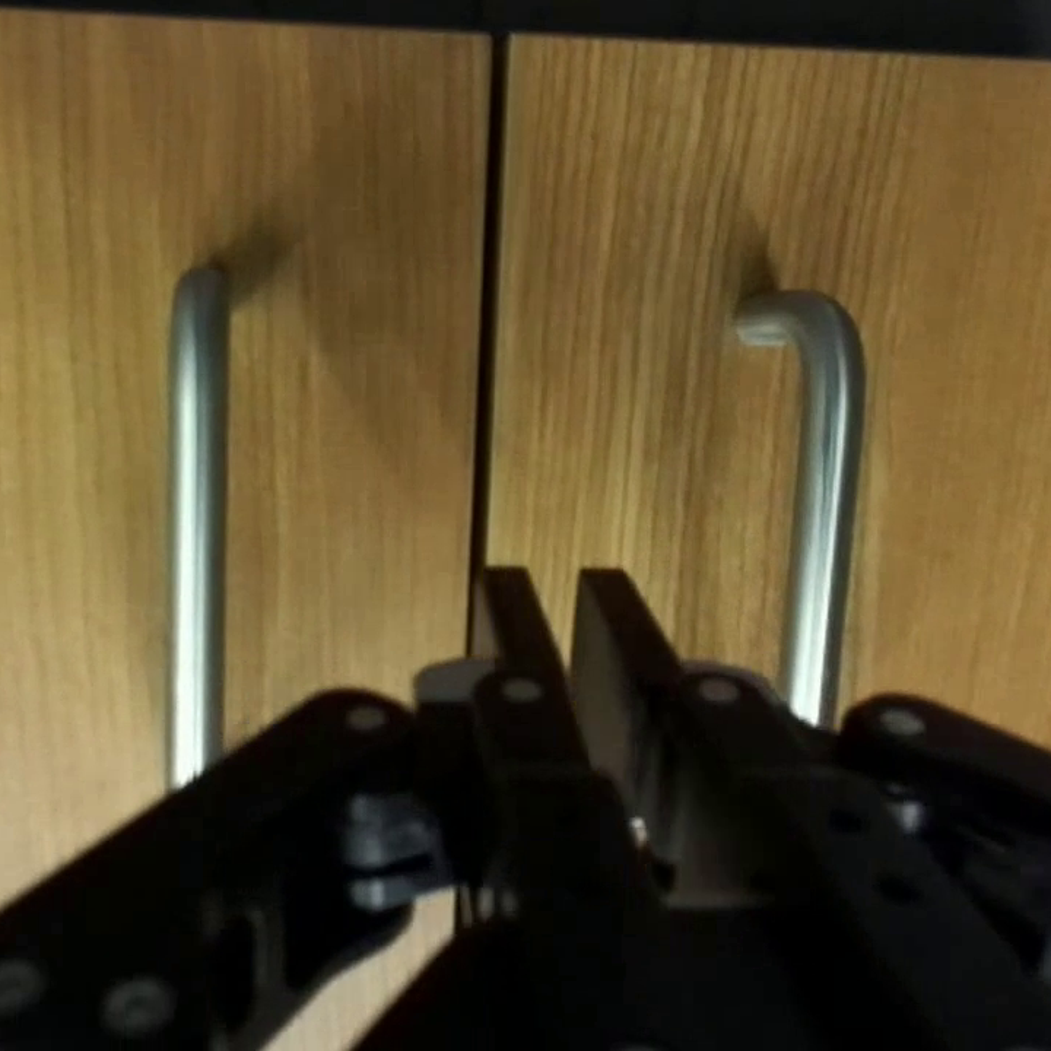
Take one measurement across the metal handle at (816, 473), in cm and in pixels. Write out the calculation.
True size ≈ 6.3 cm
Opposite edges: (793, 291), (839, 656)
Size in the image = √((839 - 793)² + (656 - 291)²) = 368 px
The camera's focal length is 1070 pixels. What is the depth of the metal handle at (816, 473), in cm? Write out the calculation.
Distance from the camera = focal length · true size / size in the image = 1070 · 6.3 / 368 = 18.3 cm
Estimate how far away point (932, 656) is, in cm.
21.8
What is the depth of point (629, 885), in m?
0.087
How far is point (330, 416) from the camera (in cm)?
20.3
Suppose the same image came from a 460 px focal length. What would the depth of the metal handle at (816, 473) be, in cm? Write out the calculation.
Distance from the camera = focal length · true size / size in the image = 460 · 6.3 / 368 = 7.9 cm
